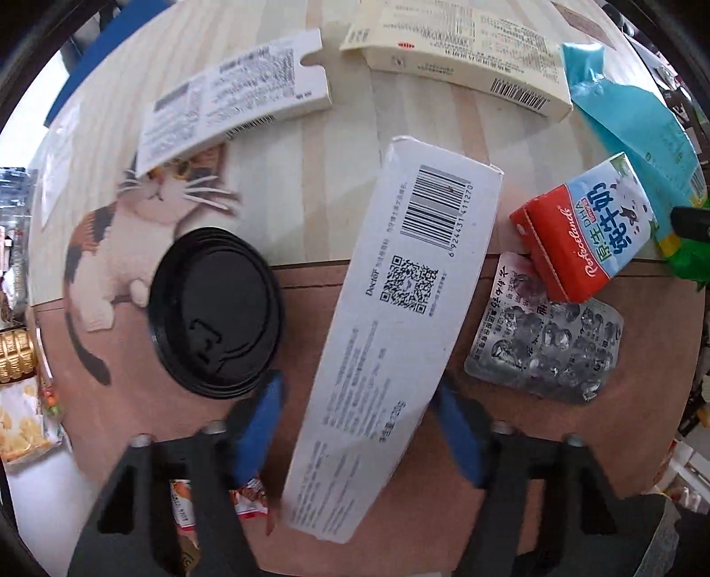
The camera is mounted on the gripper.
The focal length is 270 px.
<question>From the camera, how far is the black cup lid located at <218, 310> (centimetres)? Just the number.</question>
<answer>13.7</answer>
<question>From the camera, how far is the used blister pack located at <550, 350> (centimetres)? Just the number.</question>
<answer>11.8</answer>
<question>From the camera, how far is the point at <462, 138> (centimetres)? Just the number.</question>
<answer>11.8</answer>
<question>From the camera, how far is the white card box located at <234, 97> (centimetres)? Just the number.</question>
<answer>11.8</answer>
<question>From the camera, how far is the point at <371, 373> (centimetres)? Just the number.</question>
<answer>9.5</answer>
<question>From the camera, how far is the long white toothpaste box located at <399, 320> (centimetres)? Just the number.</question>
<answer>9.2</answer>
